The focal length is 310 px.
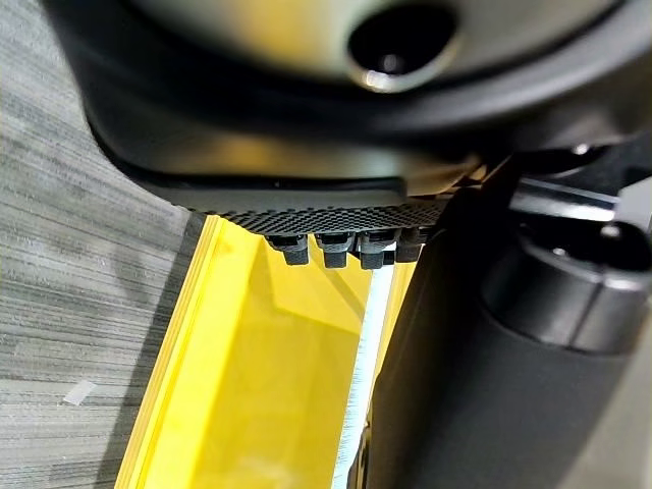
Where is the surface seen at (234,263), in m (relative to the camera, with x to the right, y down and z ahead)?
(-0.189, 0.011, 0.551)

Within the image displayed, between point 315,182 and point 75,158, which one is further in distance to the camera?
point 75,158

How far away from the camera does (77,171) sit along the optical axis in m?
0.53

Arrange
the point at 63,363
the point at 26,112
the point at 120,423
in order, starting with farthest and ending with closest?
1. the point at 120,423
2. the point at 63,363
3. the point at 26,112

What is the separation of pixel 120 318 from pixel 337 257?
61.8 centimetres

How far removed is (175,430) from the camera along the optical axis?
488mm

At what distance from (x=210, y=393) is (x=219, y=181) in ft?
1.84

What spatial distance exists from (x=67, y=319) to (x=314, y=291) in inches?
17.52

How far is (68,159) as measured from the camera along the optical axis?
20.50 inches

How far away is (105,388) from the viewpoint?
58.0cm

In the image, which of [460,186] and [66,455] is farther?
[66,455]

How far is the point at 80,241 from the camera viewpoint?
54.1cm

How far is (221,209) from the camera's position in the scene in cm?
7.8

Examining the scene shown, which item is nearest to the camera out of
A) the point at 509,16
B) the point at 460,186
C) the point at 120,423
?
the point at 509,16

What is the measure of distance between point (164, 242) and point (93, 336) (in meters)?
0.21

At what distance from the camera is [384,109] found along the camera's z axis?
0.150 ft

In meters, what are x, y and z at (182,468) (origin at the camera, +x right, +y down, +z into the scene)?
(-0.254, 0.338, 0.498)

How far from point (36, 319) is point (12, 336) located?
0.04 m

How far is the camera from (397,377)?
0.226ft

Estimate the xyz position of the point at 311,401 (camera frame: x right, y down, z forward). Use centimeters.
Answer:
(-6.9, 33.8, 72.4)

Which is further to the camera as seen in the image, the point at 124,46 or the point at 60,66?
the point at 60,66

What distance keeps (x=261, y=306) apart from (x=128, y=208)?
12.45 inches

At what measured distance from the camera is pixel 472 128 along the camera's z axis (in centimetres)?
4.5
